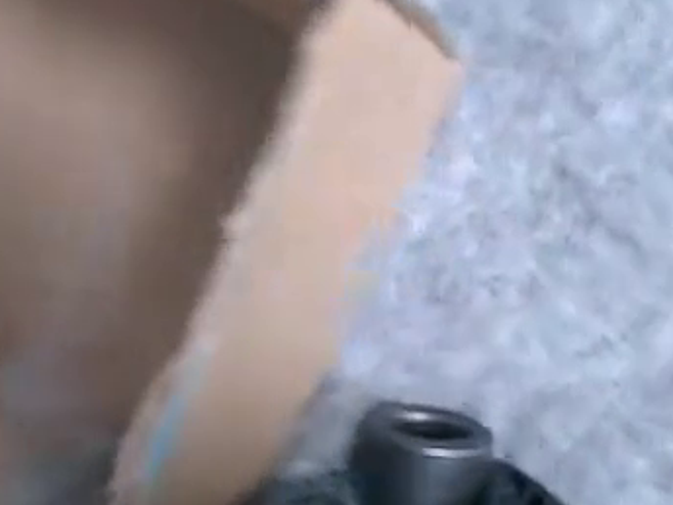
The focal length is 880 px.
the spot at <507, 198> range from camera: 5 in
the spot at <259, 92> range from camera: 5 in
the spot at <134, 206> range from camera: 5 in
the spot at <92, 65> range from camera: 5 in
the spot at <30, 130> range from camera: 5 in
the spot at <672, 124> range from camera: 4 in
